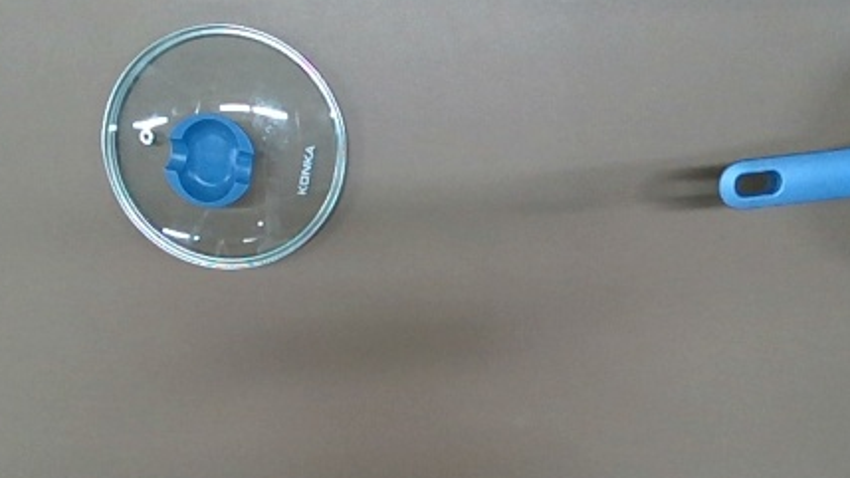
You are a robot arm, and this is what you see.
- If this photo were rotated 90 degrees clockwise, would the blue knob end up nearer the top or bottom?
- Top.
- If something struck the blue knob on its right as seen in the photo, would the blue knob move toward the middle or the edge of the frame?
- The edge.
